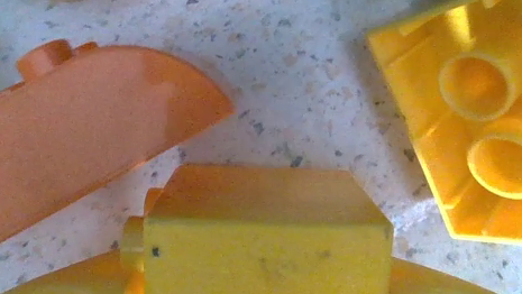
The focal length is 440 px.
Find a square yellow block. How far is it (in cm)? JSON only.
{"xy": [267, 260], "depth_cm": 6.7}
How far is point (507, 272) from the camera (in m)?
0.106
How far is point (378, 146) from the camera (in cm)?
10.0
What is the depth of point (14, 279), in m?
0.102
